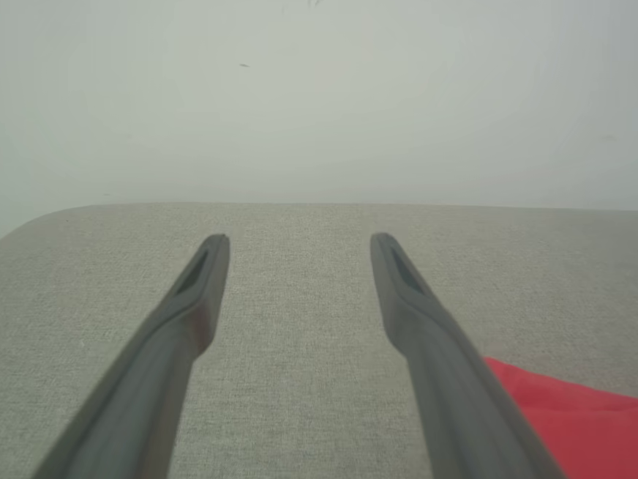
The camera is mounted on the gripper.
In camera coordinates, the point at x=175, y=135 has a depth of 60 cm.
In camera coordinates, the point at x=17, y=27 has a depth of 50 cm.
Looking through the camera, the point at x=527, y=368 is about 27 cm away.
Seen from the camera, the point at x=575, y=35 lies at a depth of 54 cm.
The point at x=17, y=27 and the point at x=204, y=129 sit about 32 cm from each other.
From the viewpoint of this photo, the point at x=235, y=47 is 53 cm away.
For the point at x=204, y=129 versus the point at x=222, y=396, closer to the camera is the point at x=222, y=396.
